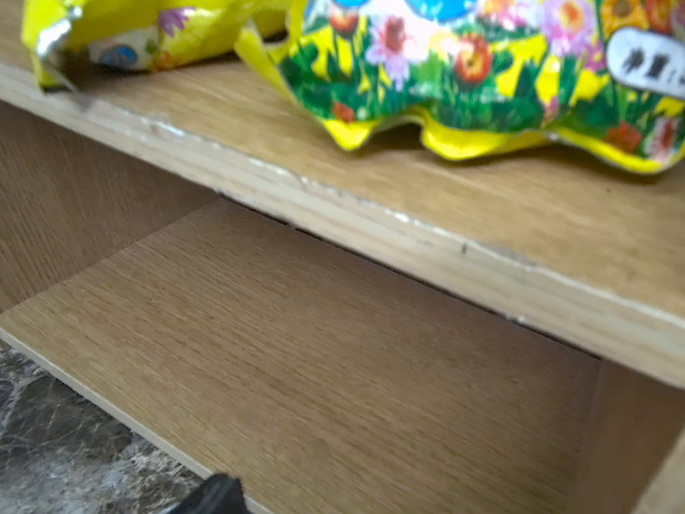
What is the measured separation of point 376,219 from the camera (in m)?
0.083

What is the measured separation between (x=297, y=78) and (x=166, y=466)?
0.675 feet

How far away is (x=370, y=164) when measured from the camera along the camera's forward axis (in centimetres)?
9.4

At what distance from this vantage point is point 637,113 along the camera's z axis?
3.08 inches

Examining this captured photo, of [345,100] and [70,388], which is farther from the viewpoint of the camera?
[70,388]

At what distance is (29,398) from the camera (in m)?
0.280

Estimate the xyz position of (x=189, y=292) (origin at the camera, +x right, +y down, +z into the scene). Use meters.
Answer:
(-0.086, 0.019, 0.303)

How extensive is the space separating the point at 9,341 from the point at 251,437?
0.492 ft

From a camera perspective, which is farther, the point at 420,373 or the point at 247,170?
the point at 420,373

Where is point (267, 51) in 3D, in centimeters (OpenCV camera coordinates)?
(-1.4, -4.0, 9.9)

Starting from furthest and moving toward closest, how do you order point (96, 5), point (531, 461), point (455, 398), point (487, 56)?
1. point (455, 398)
2. point (531, 461)
3. point (96, 5)
4. point (487, 56)

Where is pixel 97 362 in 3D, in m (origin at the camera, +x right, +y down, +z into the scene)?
(-0.117, 0.049, 0.267)

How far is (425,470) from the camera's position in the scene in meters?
0.203

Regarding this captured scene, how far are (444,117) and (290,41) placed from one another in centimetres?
3.5

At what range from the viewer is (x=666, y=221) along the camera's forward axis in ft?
0.247

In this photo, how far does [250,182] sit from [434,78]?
0.139ft

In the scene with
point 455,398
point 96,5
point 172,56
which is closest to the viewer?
point 96,5

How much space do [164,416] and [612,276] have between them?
0.734ft

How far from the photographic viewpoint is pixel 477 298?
76 mm

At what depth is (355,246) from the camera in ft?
0.292

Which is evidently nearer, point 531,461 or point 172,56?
point 172,56

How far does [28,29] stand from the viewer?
0.113 metres

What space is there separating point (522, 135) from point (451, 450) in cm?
16.3
